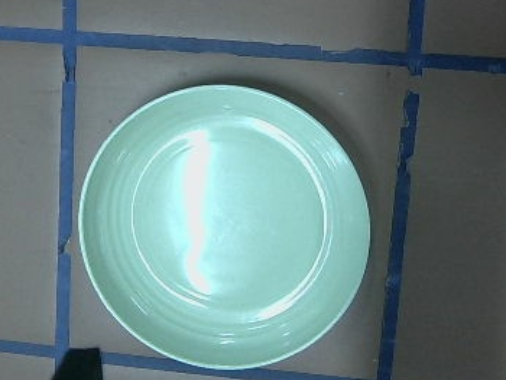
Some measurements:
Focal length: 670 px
Q1. the green plate at [224, 227], width
Give it in centimetres. No need to be exact. Answer in JSON.
A1. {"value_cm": 21}

Q2. Let me know the depth of the green plate at [224, 227]. Give it in centimetres. No need to be exact. Answer in JSON.
A2. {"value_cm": 48}

